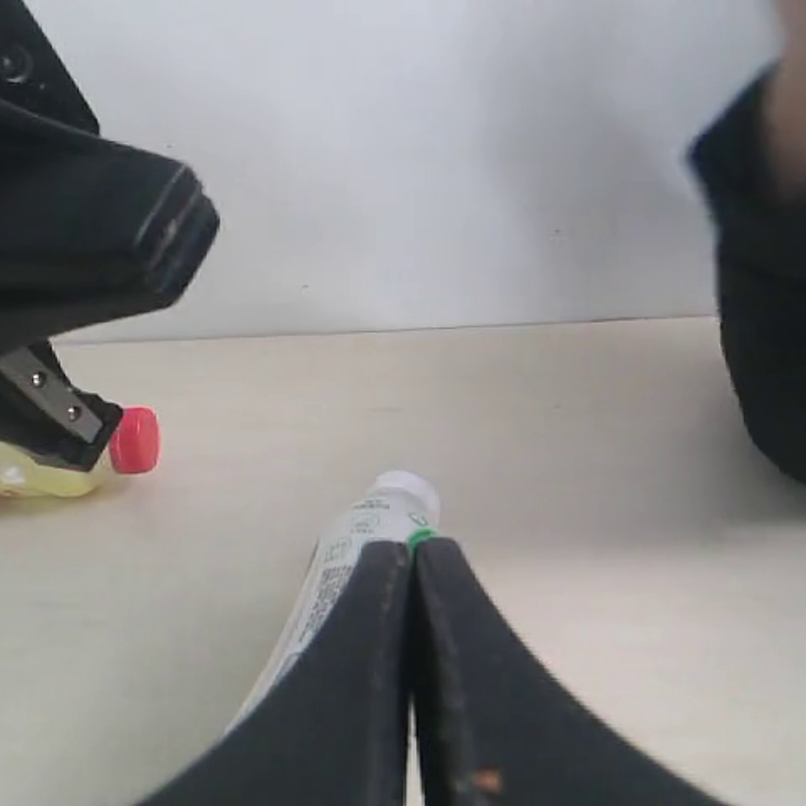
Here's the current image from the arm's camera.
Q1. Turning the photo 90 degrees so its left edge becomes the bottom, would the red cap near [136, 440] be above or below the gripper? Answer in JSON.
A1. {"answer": "below"}

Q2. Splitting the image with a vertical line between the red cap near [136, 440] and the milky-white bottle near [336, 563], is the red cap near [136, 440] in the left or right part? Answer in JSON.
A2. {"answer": "left"}

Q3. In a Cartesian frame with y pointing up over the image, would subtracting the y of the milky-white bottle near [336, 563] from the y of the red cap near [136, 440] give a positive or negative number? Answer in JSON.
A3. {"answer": "positive"}

